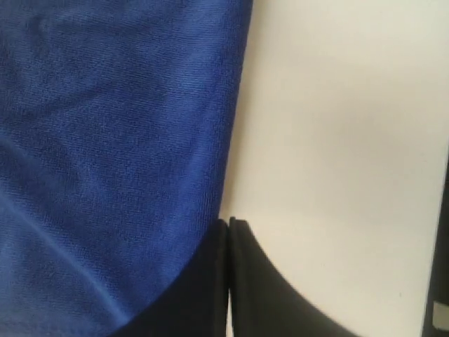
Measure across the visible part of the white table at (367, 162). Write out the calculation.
Physical size ≈ 11.9 cm
Edge pixels: (233, 142), (444, 174)
Apparent size = sqrt((444 - 233)^2 + (174 - 142)^2) = 213 px
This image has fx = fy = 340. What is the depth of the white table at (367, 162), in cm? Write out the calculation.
Depth = focal length * physical size / apparent size = 340 * 11.9 / 213 = 19.0 cm
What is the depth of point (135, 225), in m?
0.184
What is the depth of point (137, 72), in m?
0.187
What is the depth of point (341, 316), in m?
0.191
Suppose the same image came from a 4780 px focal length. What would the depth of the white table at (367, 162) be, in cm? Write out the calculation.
Depth = focal length * physical size / apparent size = 4780 * 11.9 / 213 = 267.1 cm
